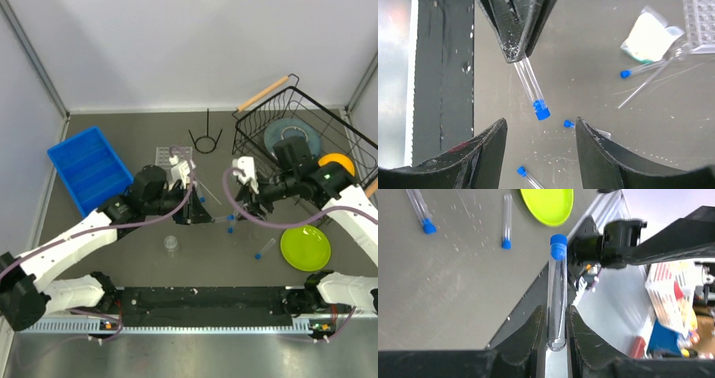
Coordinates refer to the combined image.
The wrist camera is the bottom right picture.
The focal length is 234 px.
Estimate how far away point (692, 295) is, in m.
1.053
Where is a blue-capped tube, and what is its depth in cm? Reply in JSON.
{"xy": [557, 293], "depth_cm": 14.6}
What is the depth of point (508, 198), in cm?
38.0
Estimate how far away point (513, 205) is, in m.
0.391
